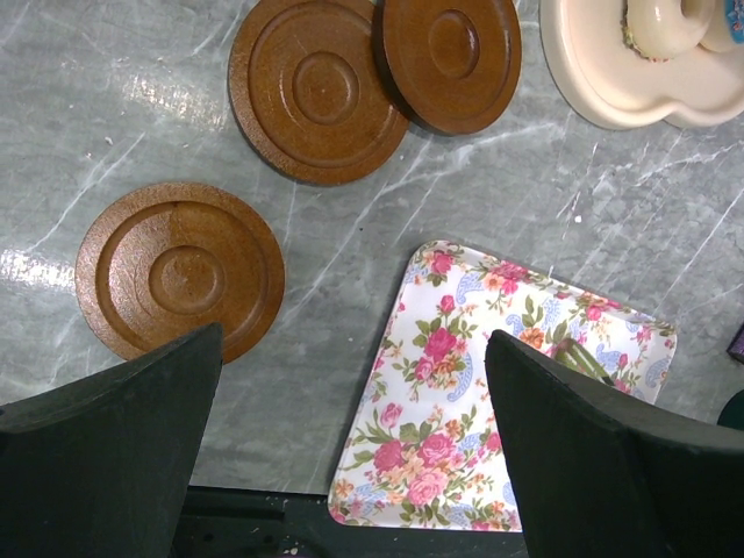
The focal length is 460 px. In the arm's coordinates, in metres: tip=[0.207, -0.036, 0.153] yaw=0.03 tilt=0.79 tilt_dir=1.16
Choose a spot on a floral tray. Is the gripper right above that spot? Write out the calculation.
Floral tray: pixel (422, 464)
Where the gripper would land: (271, 272)
Gap right in the image ≈ 0.113 m
Gap up in the image ≈ -0.159 m
Image right, in the arm's axes = (cos(yaw), sin(yaw)) = (cos(0.03), sin(0.03)) = (1.000, 0.030)
Image up, in the arm's axes = (-sin(yaw), cos(yaw)) = (-0.030, 1.000)
Move = gap right * image right + gap up * image up = 0.113 * (1.000, 0.030) + (-0.159) * (-0.030, 1.000) = (0.118, -0.156) m
Target = tip + move = (0.207, -0.036) + (0.118, -0.156) = (0.325, -0.192) m
Length of the move = sqrt(0.118^2 + (-0.156)^2) = 0.196 m
Lined up (within 0.02 m)? 0.196 >= 0.02, so no
